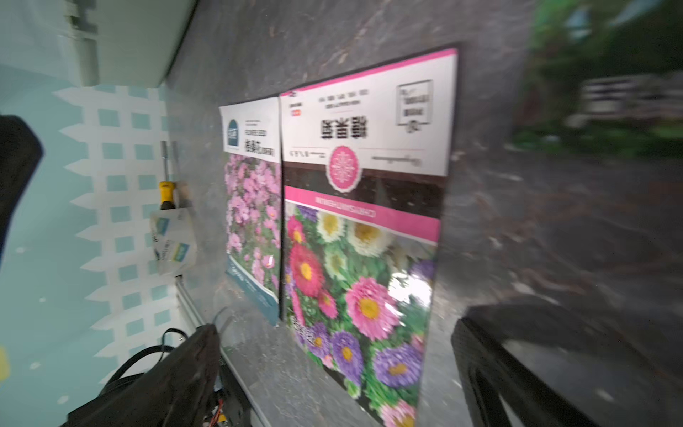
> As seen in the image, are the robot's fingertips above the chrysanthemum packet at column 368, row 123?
no
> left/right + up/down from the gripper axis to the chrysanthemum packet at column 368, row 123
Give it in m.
right 0.015 m; up 0.069 m
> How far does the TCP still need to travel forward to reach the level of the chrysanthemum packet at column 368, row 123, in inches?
2.4 in
